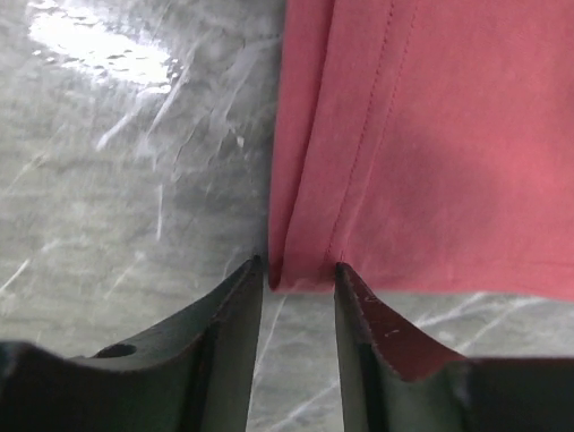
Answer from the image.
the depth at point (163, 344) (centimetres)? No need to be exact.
Somewhere near 8 centimetres.

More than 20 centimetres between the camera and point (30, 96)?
No

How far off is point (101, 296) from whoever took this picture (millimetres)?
156 millimetres.

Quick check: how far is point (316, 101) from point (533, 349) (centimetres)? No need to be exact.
Straight line: 16 centimetres.

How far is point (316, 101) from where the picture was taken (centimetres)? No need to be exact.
It's 12 centimetres away.

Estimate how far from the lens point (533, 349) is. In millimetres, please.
Maybe 192 millimetres.

